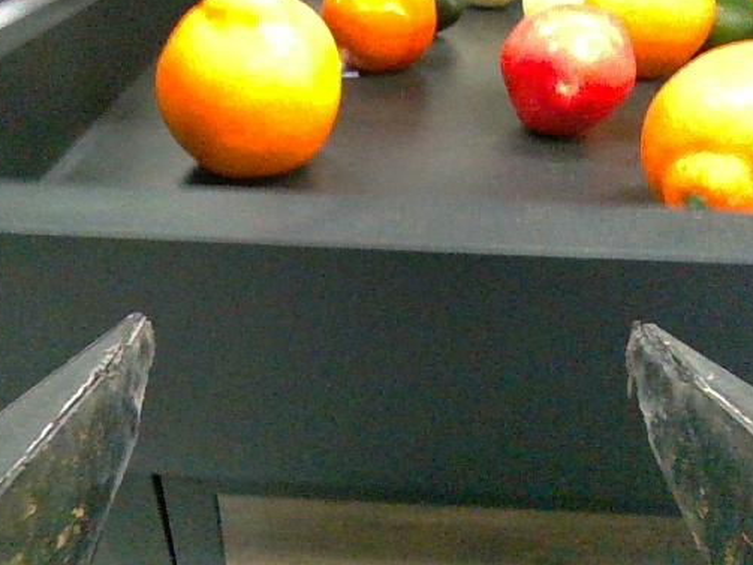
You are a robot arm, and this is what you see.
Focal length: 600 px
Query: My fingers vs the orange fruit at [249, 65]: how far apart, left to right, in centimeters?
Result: 4.5 cm to the left
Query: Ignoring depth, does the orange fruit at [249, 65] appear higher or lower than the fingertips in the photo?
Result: higher
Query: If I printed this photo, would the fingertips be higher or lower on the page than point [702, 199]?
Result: lower
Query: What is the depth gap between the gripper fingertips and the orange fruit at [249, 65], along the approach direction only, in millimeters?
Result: around 171 mm
